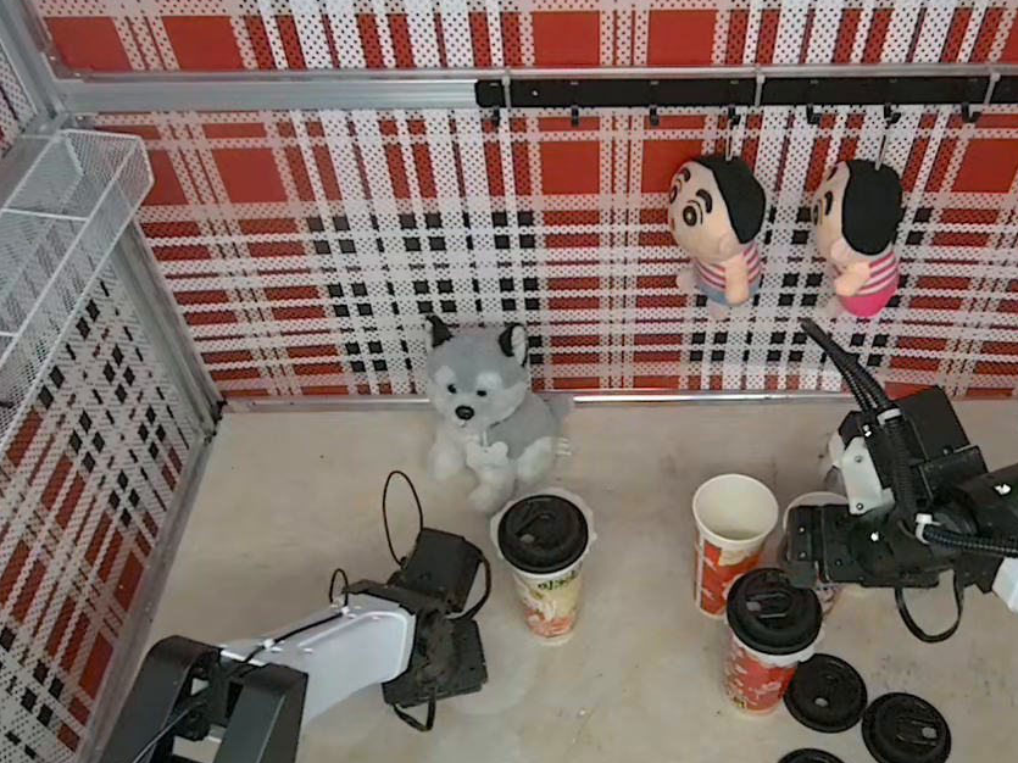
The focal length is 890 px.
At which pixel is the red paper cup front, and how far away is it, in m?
(757, 689), 0.875 m
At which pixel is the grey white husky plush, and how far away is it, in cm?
(494, 428), 104.0 cm
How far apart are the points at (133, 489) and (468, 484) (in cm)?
41.0
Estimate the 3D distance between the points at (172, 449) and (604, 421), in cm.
58.4
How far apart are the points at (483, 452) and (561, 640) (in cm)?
24.4
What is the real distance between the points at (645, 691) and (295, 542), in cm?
46.9
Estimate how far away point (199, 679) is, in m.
0.528
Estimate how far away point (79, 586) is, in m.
0.984
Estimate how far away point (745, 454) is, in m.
1.179
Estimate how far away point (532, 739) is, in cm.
92.5
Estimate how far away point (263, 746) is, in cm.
48.3
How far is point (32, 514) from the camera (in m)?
0.901
